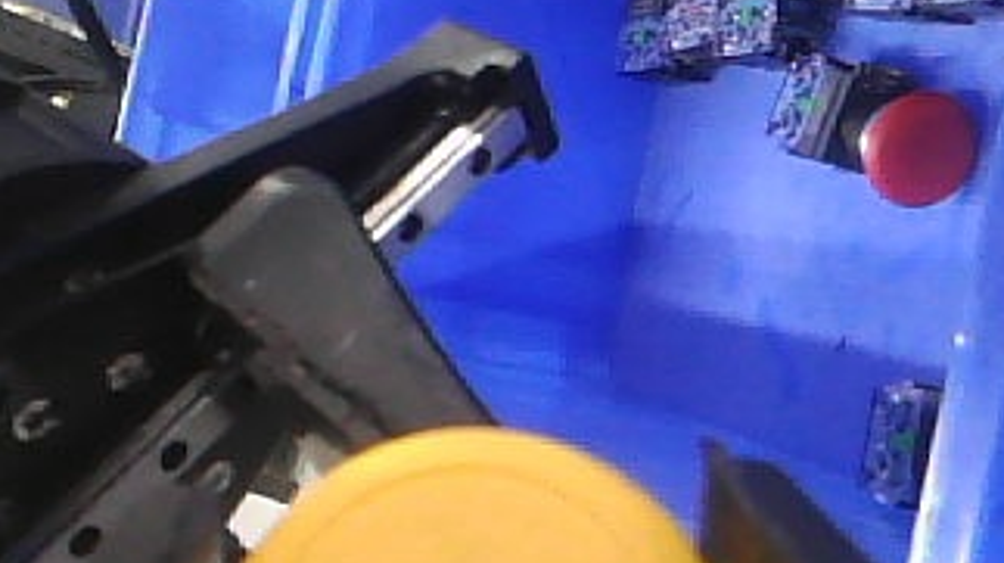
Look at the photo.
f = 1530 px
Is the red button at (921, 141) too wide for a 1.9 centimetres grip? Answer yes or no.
Yes.
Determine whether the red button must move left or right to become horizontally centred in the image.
left
